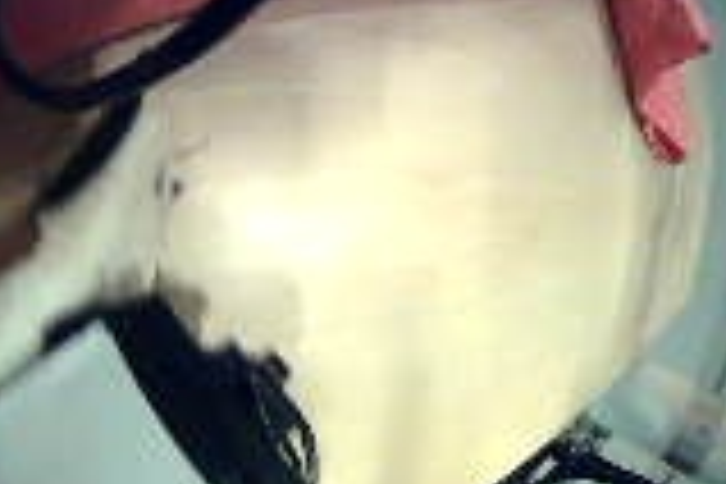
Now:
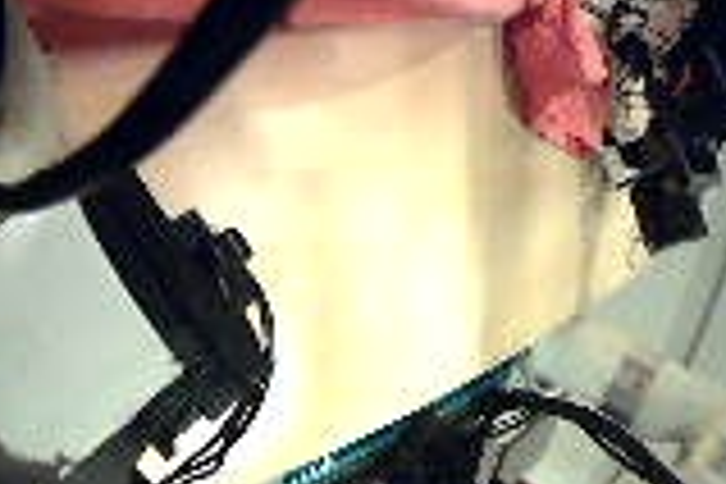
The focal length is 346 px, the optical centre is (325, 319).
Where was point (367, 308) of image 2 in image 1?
[457, 374]
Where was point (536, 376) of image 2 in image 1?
[588, 425]
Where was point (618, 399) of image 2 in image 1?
[682, 449]
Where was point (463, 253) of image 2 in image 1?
[559, 296]
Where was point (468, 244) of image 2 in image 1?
[564, 284]
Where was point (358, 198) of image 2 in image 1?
[463, 218]
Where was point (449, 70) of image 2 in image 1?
[553, 62]
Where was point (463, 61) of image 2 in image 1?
[564, 54]
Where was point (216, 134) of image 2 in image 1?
[266, 92]
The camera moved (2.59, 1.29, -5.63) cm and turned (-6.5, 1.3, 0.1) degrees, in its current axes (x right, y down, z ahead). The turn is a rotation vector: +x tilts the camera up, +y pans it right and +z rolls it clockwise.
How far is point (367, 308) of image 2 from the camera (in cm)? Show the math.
Same point in image 1: (457, 374)
Lens distortion: small
With the camera's turn undone = (457, 374) rotated by (6.5, -1.3, -0.1) degrees = (447, 334)
Parallax in x = 447 - 367 = 80 px
Pixels from centre = 447 - 325 = 122 px
Depth = (focal length * move right - pixels from centre * move ahead) / parallax = (346 * 2.59 - 122 * (-5.63)) / 80 = (896.14 - (-686.86)) / 80 = 1583 / 80 = 19.8 cm
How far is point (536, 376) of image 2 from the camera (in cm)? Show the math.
Same point in image 1: (588, 425)
Lens distortion: too large to triangulate
Depth by eye ≈ 41.7 cm
